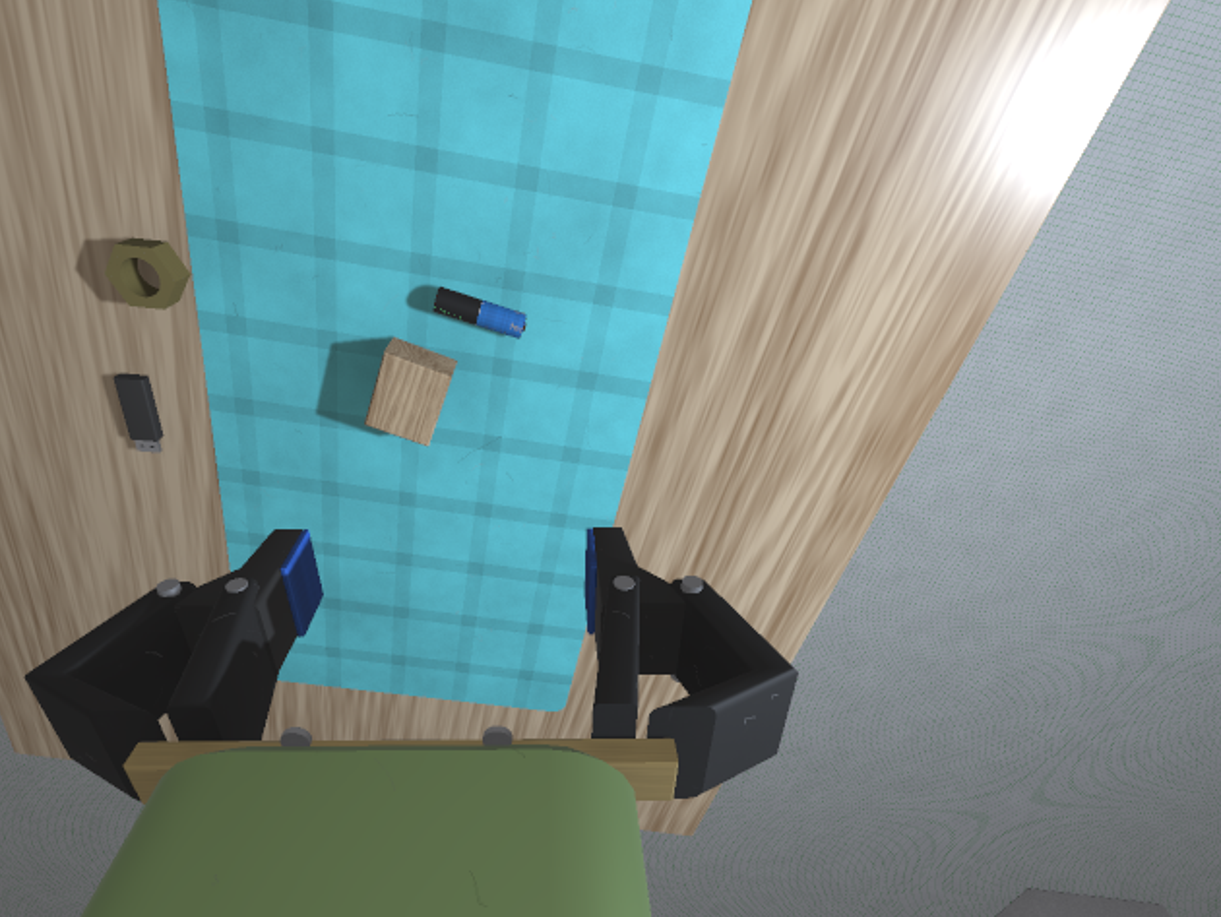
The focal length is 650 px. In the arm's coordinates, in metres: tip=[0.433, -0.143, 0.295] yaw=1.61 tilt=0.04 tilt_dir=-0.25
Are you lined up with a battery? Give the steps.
Battery: pixel (479, 313)
Spot straight below the gripper: (503, 317)
Offset right in the image ~ -0.013 m
Offset up in the image ~ 0.003 m
Image right, in the arm's axes = (cos(yaw), sin(yaw)) = (cos(1.61), sin(1.61)) = (-0.039, 0.999)
Image up, in the arm's axes = (-sin(yaw), cos(yaw)) = (-0.999, -0.039)
Move = offset right * image right + offset up * image up = -0.013 * (-0.039, 0.999) + 0.003 * (-0.999, -0.039) = (-0.002, -0.013) m
New position = tip + move = (0.433, -0.143) + (-0.002, -0.013) = (0.431, -0.156) m
Distance to move = sqrt((-0.002)**2 + (-0.013)**2) = 0.013 m
Lined up (within 0.02 m)? 0.013 < 0.02, so yes
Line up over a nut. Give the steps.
Nut: pixel (136, 284)
Spot straight below the gripper: (503, 317)
Offset right in the image ~ -0.200 m
Offset up in the image ~ 0.017 m
Image right, in the arm's axes = (cos(yaw), sin(yaw)) = (cos(1.61), sin(1.61)) = (-0.039, 0.999)
Image up, in the arm's axes = (-sin(yaw), cos(yaw)) = (-0.999, -0.039)
Move = offset right * image right + offset up * image up = -0.200 * (-0.039, 0.999) + 0.017 * (-0.999, -0.039) = (-0.009, -0.200) m
New position = tip + move = (0.433, -0.143) + (-0.009, -0.200) = (0.424, -0.343) m
Distance to move = sqrt((-0.009)**2 + (-0.200)**2) = 0.200 m
Lined up before moving (within 0.02 m)? 0.200 >= 0.02, so no
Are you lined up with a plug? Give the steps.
Plug: pixel (140, 411)
Spot straight below the gripper: (503, 317)
Offset right in the image ~ -0.224 m
Offset up in the image ~ -0.059 m
Image right, in the arm's axes = (cos(yaw), sin(yaw)) = (cos(1.61), sin(1.61)) = (-0.039, 0.999)
Image up, in the arm's axes = (-sin(yaw), cos(yaw)) = (-0.999, -0.039)
Move = offset right * image right + offset up * image up = -0.224 * (-0.039, 0.999) + (-0.059) * (-0.999, -0.039) = (0.068, -0.221) m
New position = tip + move = (0.433, -0.143) + (0.068, -0.221) = (0.501, -0.364) m
Distance to move = sqrt(0.068**2 + (-0.221)**2) = 0.231 m
Lined up (within 0.02 m)? 0.231 >= 0.02, so no
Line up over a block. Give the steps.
Block: pixel (409, 390)
Spot straight below the gripper: (503, 317)
Offset right in the image ~ -0.053 m
Offset up in the image ~ -0.037 m
Image right, in the arm's axes = (cos(yaw), sin(yaw)) = (cos(1.61), sin(1.61)) = (-0.039, 0.999)
Image up, in the arm's axes = (-sin(yaw), cos(yaw)) = (-0.999, -0.039)
Move = offset right * image right + offset up * image up = -0.053 * (-0.039, 0.999) + (-0.037) * (-0.999, -0.039) = (0.039, -0.052) m
New position = tip + move = (0.433, -0.143) + (0.039, -0.052) = (0.472, -0.195) m
Distance to move = sqrt(0.039**2 + (-0.052)**2) = 0.065 m
Lined up before moving (within 0.02 m)? 0.065 >= 0.02, so no
